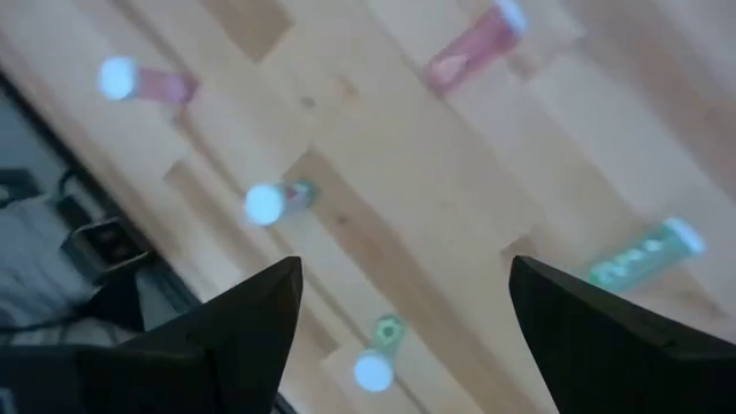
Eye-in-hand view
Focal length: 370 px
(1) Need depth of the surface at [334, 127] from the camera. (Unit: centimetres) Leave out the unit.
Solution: 27.9
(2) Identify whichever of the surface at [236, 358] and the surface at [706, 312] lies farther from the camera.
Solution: surface at [706, 312]
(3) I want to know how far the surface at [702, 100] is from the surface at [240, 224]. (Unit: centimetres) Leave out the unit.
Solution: 33.3
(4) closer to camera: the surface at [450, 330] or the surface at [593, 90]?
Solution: surface at [593, 90]
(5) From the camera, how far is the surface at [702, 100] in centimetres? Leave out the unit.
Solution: 22.2
